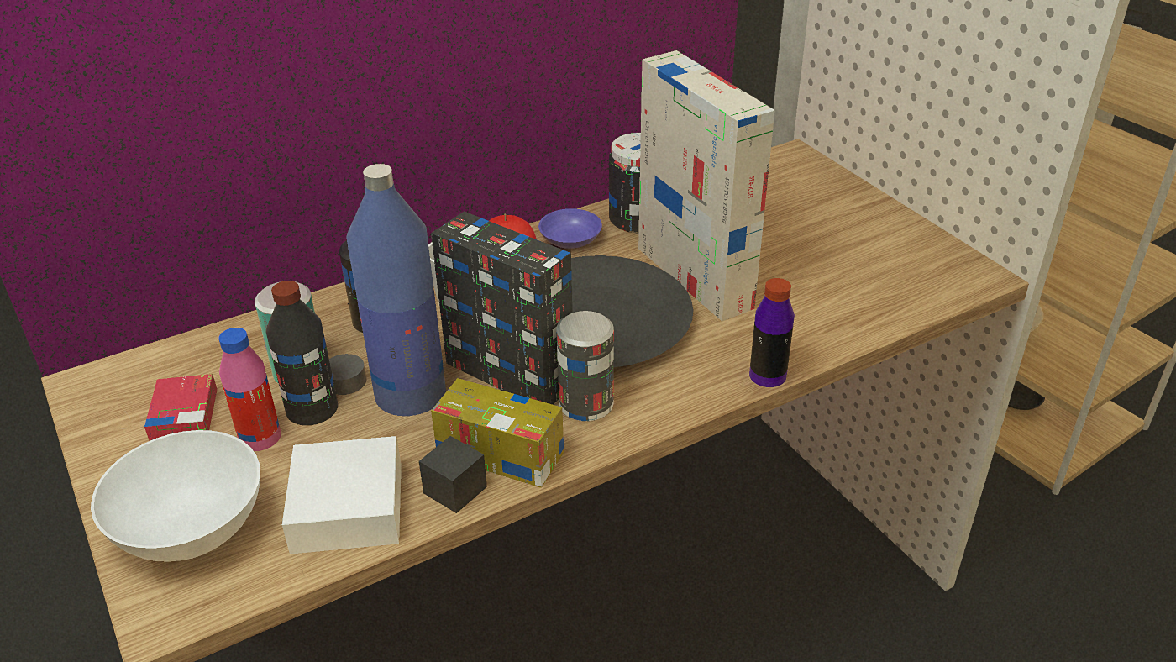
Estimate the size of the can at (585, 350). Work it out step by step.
True span ≈ 13.3 cm
Edges: (585, 311), (585, 421)
Span in the image = 421 − 311 = 110 px
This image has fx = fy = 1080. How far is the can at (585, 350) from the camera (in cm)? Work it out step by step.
Distance from the camera = focal length × true span / span in the image = 1080 × 13.3 / 110 = 130.6 cm
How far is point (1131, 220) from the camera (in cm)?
177.4
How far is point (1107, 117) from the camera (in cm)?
280.0
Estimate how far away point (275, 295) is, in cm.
120.1
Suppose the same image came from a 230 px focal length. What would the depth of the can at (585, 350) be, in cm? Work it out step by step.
Distance from the camera = focal length × true span / span in the image = 230 × 13.3 / 110 = 27.8 cm
